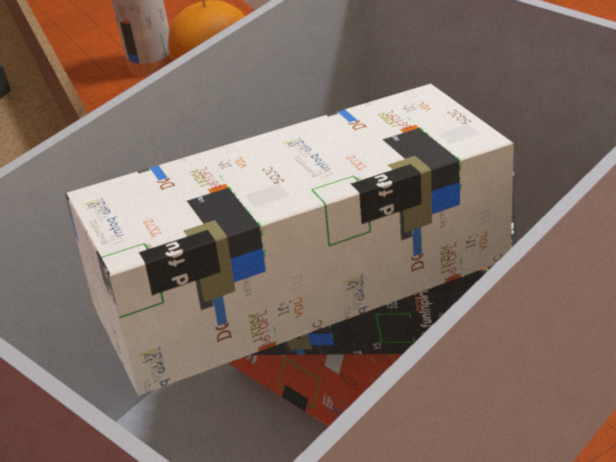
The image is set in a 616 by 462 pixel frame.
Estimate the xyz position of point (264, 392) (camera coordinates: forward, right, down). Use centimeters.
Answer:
(70.5, -2.9, 10.8)

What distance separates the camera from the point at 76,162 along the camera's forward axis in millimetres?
586

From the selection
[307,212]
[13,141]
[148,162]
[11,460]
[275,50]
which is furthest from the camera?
[13,141]

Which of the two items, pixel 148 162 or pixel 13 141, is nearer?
pixel 148 162

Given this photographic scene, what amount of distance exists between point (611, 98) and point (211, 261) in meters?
0.290

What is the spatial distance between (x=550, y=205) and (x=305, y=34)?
20.2 centimetres

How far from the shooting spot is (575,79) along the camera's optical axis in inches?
25.17

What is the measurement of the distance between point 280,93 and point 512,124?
6.12 inches

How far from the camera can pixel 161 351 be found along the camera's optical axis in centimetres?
48.4

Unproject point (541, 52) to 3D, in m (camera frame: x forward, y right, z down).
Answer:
(0.646, 0.144, -0.110)

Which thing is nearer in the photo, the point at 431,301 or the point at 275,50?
the point at 431,301

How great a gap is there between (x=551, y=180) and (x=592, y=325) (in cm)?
15.4

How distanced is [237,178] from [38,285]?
0.160 meters

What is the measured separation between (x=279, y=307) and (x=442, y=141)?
116 mm

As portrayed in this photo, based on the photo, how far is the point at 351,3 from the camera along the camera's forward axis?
0.721m

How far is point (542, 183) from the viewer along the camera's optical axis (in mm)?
707

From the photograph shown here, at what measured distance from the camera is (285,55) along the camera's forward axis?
0.688 meters

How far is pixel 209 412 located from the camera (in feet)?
2.286

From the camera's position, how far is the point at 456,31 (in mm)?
683

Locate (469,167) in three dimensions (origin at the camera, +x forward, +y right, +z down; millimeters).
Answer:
(511, 79, -31)

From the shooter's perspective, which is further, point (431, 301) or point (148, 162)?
point (148, 162)

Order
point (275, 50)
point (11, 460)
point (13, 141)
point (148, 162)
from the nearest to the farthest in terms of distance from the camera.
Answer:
point (11, 460) < point (148, 162) < point (275, 50) < point (13, 141)

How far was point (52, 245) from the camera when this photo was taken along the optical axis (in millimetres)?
596
